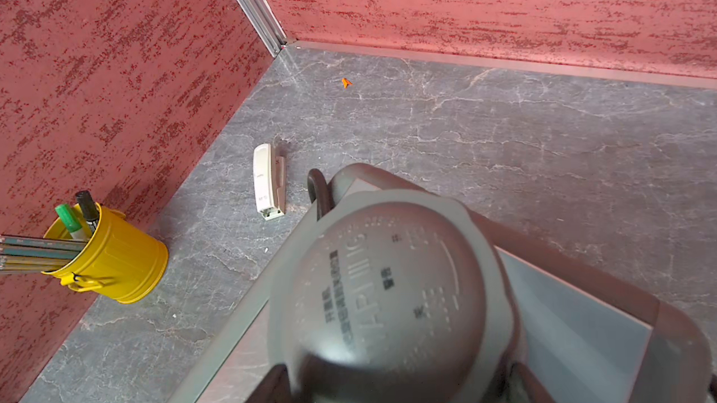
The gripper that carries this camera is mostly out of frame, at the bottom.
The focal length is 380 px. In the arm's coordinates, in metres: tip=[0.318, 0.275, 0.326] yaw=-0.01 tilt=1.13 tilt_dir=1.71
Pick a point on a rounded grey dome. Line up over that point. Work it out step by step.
Rounded grey dome: at (387, 311)
Going straight down, the gripper lands at: (395, 390)
Offset right in the picture ≈ 0.003 m
Offset up in the picture ≈ 0.013 m
Picture right, in the arm's axes = (cos(yaw), sin(yaw)) = (cos(-0.01), sin(-0.01)) = (1.000, -0.010)
Picture up, in the arm's axes = (-sin(yaw), cos(yaw)) = (0.010, 1.000)
Move = offset right * picture right + offset up * picture up = 0.003 * (1.000, -0.010) + 0.013 * (0.010, 1.000) = (0.003, 0.013) m
New position = tip + move = (0.318, 0.275) + (0.003, 0.013) = (0.321, 0.288) m
Distance to move = sqrt(0.003^2 + 0.013^2) = 0.013 m
Lined up already (within 0.02 m)? 0.013 < 0.02, so yes
